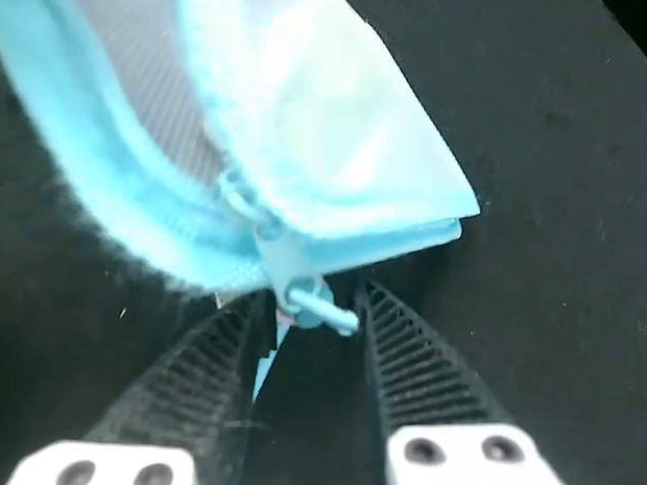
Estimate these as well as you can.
How far off is the point at column 66, row 243 from whoever took this picture? Answer: 20.0 centimetres.
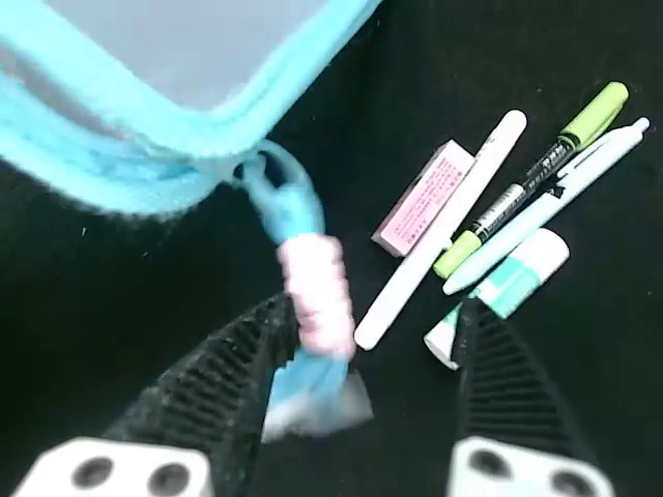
How far off is the pink eraser at column 419, row 198 from whoever took this picture? Answer: 22.5 centimetres.
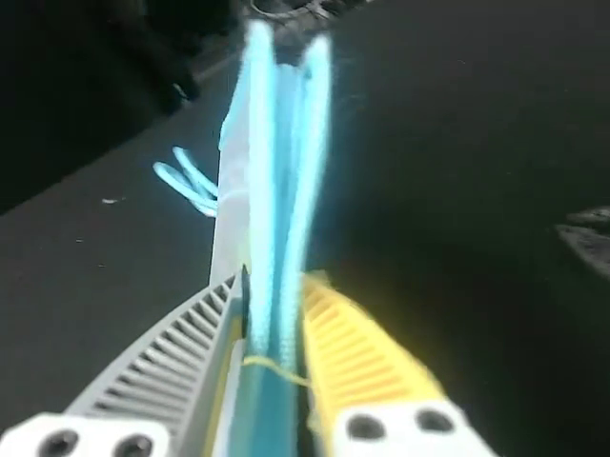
How far off is the black tabletop at column 496, row 144 from whoever took this picture? Answer: 28.8 centimetres.
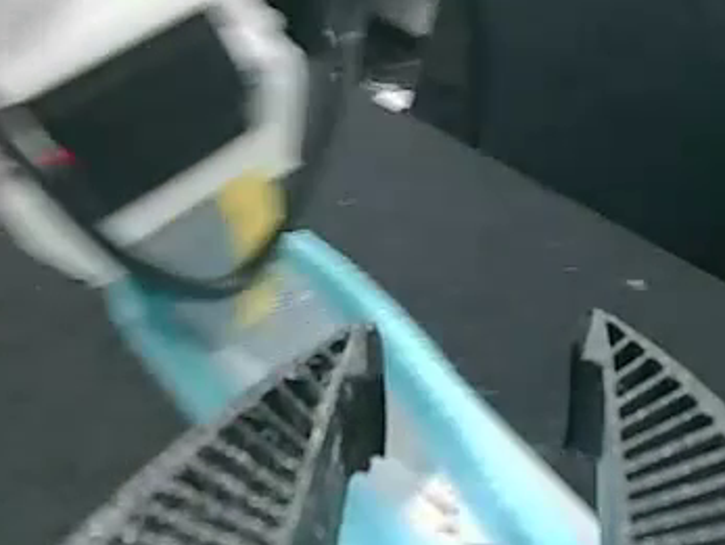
How far off is the point at column 611, row 280 from whoever took this picture? Answer: 48.7 centimetres.
